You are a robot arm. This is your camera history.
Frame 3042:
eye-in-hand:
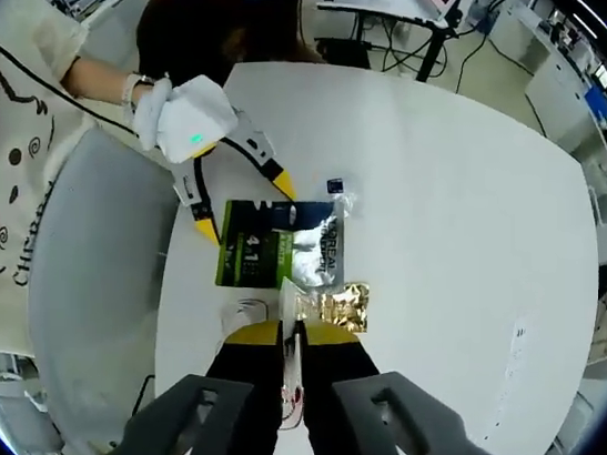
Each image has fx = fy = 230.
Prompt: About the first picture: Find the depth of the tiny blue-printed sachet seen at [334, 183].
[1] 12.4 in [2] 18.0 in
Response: 1

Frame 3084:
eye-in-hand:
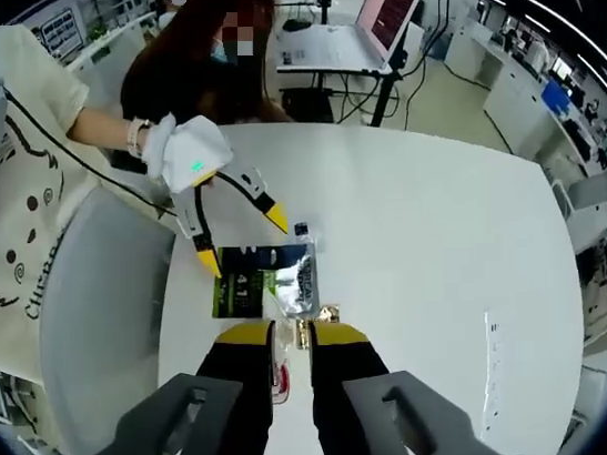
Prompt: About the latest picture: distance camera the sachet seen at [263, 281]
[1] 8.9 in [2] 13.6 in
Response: 2

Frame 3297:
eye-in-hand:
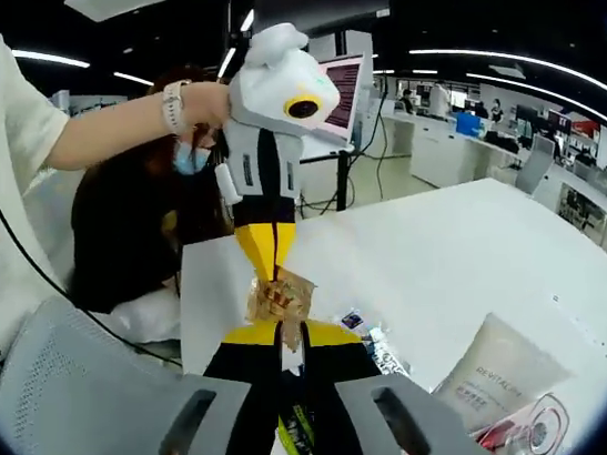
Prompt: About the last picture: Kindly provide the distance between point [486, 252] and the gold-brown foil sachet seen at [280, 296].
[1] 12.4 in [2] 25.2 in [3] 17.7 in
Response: 3

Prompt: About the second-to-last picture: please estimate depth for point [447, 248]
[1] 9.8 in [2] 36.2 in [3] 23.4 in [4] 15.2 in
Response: 4

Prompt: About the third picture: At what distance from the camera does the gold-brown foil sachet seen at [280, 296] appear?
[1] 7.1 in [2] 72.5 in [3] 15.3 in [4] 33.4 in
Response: 1

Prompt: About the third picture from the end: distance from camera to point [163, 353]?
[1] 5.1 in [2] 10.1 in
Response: 2

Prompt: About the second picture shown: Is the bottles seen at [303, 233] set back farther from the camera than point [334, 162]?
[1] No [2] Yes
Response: 1

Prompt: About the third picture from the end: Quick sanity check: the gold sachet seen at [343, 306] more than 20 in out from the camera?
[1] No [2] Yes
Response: 1

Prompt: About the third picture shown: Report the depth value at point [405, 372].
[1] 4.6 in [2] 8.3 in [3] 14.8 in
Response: 2

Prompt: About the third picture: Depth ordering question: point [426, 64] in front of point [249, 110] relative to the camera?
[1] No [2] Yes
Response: 1

